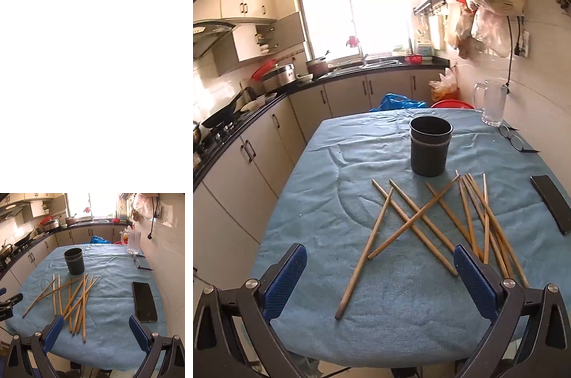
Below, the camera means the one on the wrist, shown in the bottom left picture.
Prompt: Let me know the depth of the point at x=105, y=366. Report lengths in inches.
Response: It's roughly 5.6 inches from the lens.

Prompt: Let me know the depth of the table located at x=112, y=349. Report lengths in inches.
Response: It's roughly 6.8 inches from the lens.

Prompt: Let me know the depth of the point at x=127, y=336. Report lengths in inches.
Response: It's roughly 7.6 inches from the lens.

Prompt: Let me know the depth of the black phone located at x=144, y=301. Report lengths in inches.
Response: It's roughly 9.8 inches from the lens.

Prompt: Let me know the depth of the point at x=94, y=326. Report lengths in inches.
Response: It's roughly 8.8 inches from the lens.

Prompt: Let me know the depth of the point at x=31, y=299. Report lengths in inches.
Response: It's roughly 12.5 inches from the lens.

